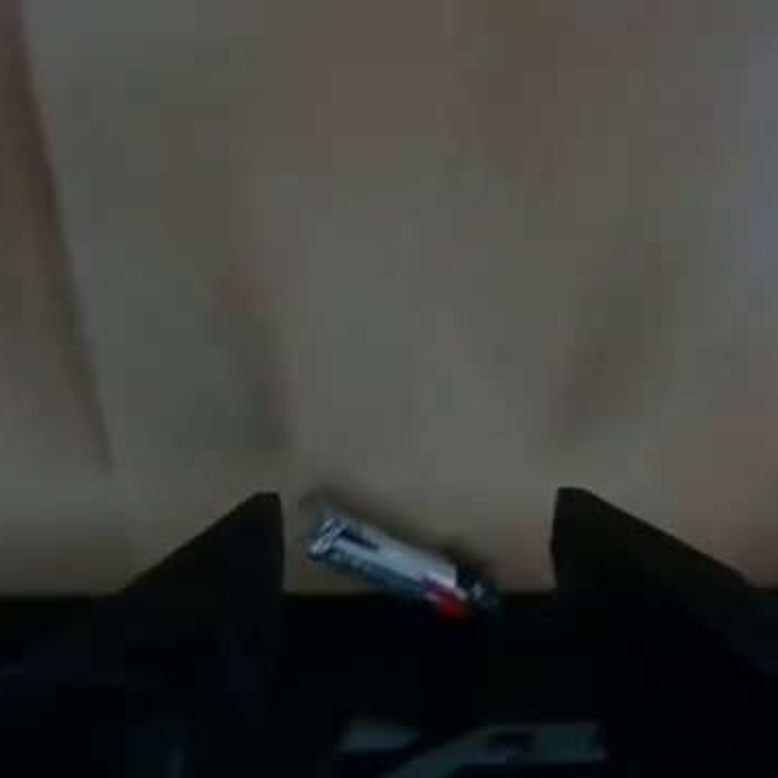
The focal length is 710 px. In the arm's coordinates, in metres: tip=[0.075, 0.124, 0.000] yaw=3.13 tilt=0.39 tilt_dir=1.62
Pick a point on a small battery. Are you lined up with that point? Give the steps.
Small battery: pixel (392, 565)
Going straight down, the gripper lands at: (401, 463)
Error right in the image ≈ -0.002 m
Error up in the image ≈ -0.021 m
Image right, in the arm's axes = (cos(yaw), sin(yaw)) = (cos(3.13), sin(3.13)) = (-1.000, 0.012)
Image up, in the arm's axes = (-sin(yaw), cos(yaw)) = (-0.012, -1.000)
Move = error right × image right + error up × image up = -0.002 × (-1.000, 0.012) + (-0.021) × (-0.012, -1.000) = (0.002, 0.021) m
New position = tip + move = (0.075, 0.124) + (0.002, 0.021) = (0.077, 0.145) m
Distance to move = √(0.002² + 0.021²) = 0.021 m
Lined up (within 0.02 m)? 0.021 ≥ 0.02, so no
